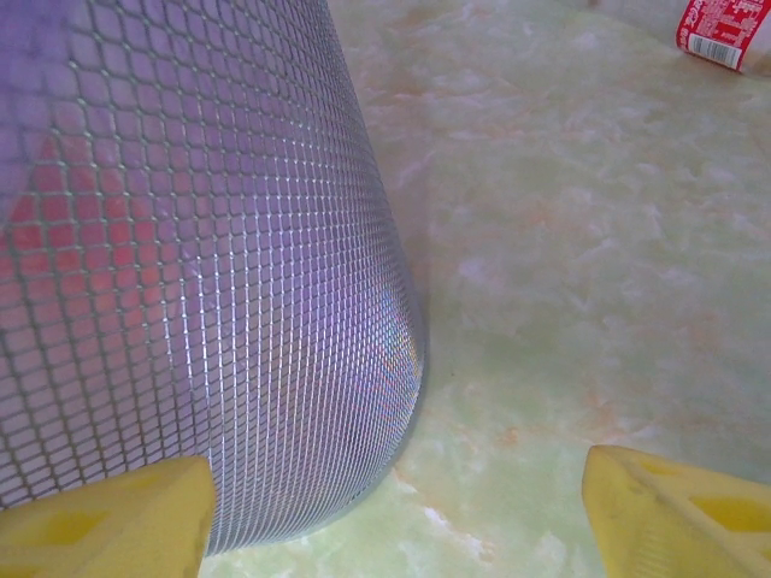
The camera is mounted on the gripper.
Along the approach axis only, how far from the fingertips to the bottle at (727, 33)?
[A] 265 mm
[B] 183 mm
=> [A] 265 mm
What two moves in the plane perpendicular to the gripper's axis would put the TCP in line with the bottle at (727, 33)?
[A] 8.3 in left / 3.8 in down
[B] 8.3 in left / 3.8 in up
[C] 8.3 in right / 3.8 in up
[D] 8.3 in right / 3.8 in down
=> [C] 8.3 in right / 3.8 in up
